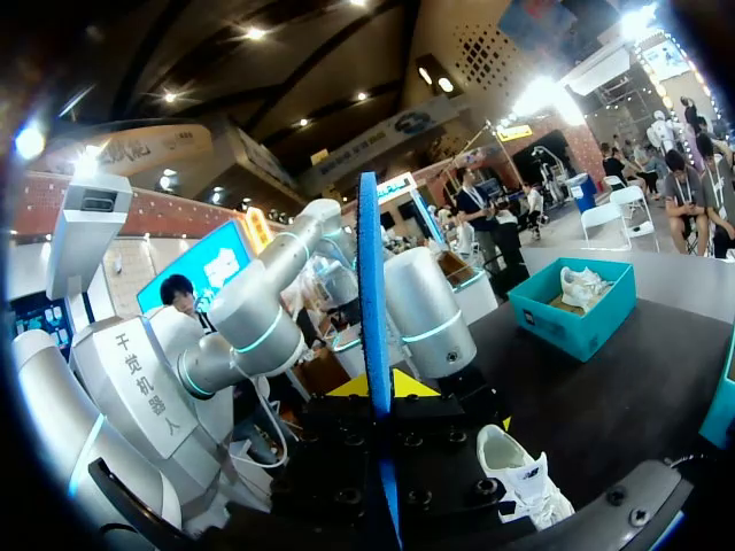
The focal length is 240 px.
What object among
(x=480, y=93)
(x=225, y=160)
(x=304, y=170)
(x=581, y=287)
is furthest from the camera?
(x=304, y=170)

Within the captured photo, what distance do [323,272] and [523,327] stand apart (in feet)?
4.725

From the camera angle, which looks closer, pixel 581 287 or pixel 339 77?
pixel 581 287

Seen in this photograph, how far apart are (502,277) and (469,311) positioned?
1.061 m

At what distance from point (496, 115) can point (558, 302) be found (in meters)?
6.328

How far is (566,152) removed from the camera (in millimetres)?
4330

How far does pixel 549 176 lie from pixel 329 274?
6413 millimetres

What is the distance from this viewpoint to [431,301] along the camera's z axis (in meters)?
0.318

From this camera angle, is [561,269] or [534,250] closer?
[561,269]

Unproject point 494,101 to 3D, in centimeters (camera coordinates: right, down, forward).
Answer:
(286.4, -469.4, 448.5)

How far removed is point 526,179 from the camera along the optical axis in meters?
5.327

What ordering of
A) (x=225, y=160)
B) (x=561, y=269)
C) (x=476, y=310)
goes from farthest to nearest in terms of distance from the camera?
(x=225, y=160) → (x=476, y=310) → (x=561, y=269)

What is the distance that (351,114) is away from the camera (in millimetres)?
5611

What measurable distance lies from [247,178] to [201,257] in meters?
4.105

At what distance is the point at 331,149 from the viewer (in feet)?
21.843

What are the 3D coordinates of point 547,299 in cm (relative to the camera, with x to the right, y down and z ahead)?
(62.9, 6.5, 77.9)

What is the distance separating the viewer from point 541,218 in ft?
13.677

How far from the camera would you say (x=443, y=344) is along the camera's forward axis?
320 millimetres

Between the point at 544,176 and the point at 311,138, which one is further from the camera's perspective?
the point at 311,138

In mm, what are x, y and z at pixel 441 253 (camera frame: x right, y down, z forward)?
(425, -215, 1748)

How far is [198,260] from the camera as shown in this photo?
4.023 ft

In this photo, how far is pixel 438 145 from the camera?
6142 millimetres

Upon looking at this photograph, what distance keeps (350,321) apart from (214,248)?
1.381 metres
